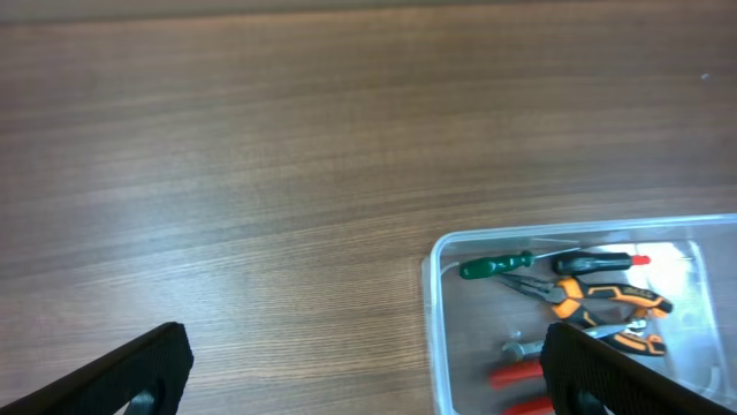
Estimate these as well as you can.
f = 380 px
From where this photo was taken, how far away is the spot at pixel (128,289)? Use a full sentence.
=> The spot at pixel (128,289) lies at roughly 34.9cm from the camera.
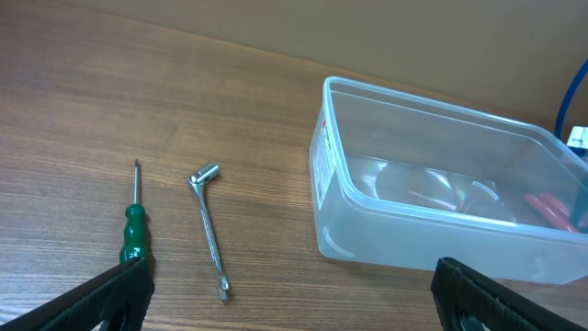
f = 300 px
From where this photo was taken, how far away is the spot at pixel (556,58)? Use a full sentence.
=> The spot at pixel (556,58) lies at roughly 61.5cm from the camera.
